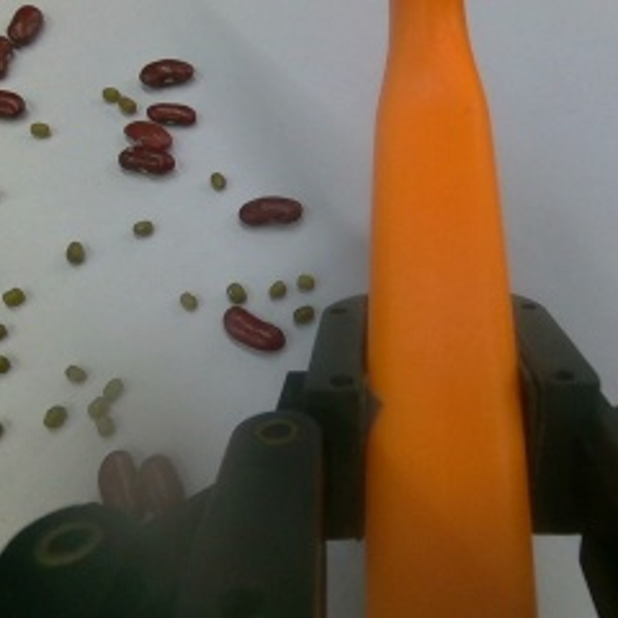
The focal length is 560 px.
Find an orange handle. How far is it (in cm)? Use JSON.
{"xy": [446, 485], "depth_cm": 7.5}
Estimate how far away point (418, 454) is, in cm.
7.7
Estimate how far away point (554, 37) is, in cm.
21.4
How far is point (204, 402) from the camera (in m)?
0.137
